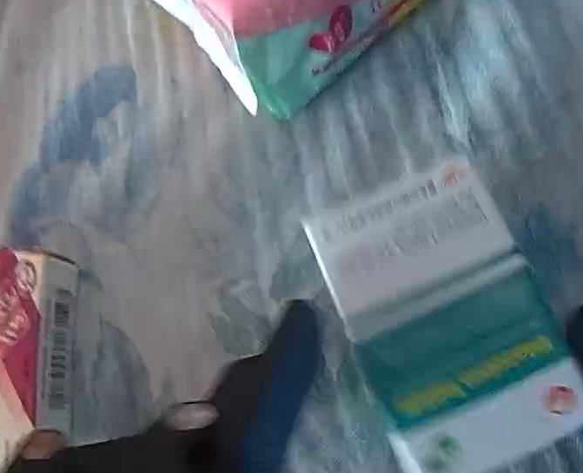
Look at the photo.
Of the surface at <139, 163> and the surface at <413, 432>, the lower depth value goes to the surface at <413, 432>.
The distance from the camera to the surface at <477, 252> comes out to 94 mm.
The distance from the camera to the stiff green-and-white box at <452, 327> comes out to 92 mm.
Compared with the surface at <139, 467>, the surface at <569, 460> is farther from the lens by 36 mm.
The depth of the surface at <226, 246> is 147 mm.
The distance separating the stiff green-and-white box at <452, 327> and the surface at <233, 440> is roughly 43 mm.
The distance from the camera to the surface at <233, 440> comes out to 81 mm.
